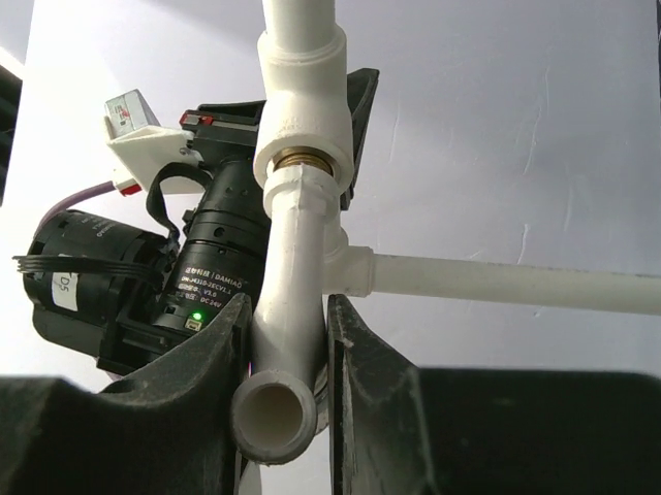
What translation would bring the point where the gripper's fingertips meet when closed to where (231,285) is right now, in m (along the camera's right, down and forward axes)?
(-0.035, -0.001, 0.069)

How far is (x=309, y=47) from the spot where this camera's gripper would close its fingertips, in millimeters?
89

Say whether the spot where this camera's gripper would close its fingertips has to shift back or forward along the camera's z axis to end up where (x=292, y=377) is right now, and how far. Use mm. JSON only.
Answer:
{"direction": "back", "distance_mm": 44}

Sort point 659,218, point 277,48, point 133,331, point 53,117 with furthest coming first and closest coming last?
point 53,117 > point 659,218 > point 133,331 > point 277,48

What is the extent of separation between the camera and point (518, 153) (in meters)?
0.633

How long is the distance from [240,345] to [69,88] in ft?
2.533

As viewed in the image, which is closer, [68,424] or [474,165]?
[68,424]

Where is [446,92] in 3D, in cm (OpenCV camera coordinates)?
(16.7, -22.4, 65.1)

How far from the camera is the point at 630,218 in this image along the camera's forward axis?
1.995ft

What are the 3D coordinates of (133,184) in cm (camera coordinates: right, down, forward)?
(-13.8, -4.5, 30.9)

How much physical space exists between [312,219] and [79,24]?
0.796 m

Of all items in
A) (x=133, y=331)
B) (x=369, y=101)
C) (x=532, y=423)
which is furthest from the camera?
(x=369, y=101)

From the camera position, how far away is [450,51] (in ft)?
2.165

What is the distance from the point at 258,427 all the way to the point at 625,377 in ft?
0.280

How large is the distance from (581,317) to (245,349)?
1.955ft

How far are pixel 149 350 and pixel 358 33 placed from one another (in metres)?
0.600

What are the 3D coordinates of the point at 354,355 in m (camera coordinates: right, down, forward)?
(0.005, 0.022, 0.091)

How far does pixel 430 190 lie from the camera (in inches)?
24.87

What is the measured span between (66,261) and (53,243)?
0.015m

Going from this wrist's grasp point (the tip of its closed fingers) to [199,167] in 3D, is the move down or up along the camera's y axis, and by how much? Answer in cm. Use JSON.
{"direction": "up", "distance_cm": 6.8}

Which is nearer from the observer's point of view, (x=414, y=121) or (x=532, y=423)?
(x=532, y=423)

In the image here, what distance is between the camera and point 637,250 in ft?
1.972

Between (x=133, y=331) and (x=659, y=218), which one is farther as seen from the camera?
(x=659, y=218)

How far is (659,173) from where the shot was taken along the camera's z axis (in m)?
0.608

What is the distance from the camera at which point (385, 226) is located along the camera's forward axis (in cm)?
62.7

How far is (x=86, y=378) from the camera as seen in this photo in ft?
2.074

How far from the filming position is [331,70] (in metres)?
0.163
